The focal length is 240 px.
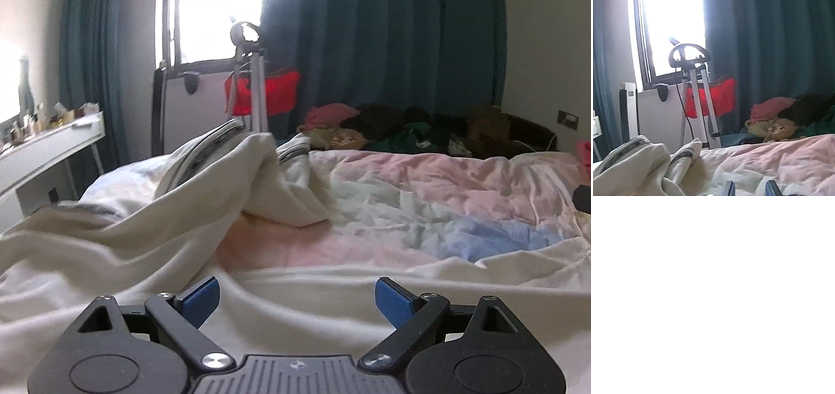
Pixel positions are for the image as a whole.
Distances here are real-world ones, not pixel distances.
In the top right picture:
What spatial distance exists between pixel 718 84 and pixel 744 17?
23.95 inches

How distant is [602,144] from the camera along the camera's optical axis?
75.59 inches

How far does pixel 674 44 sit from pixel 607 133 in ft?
3.66

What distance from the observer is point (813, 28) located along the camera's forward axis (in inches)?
60.18

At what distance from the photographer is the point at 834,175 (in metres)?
0.44

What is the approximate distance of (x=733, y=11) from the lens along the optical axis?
1.66 meters

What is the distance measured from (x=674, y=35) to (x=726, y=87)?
860 millimetres

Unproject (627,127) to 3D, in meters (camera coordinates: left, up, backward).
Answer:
(0.481, -0.147, -1.243)

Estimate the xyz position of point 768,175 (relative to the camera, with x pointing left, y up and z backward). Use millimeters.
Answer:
(-121, -175, -504)

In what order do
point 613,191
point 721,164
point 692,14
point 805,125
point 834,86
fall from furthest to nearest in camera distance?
point 692,14 → point 834,86 → point 805,125 → point 721,164 → point 613,191

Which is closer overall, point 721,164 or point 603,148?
point 721,164

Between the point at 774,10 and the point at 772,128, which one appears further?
the point at 774,10

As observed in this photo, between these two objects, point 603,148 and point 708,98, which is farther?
point 603,148

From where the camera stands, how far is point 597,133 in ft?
6.02

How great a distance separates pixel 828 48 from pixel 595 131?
191.6 cm

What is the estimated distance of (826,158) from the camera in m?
0.51

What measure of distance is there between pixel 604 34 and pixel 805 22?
174.2 cm

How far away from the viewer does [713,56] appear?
1720 millimetres

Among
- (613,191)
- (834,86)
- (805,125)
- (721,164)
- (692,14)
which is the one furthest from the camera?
(692,14)

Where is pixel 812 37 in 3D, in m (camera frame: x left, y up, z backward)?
(-0.670, 0.447, -1.532)

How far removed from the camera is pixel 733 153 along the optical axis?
0.65m

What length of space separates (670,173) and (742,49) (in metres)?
1.29

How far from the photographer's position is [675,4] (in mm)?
1937
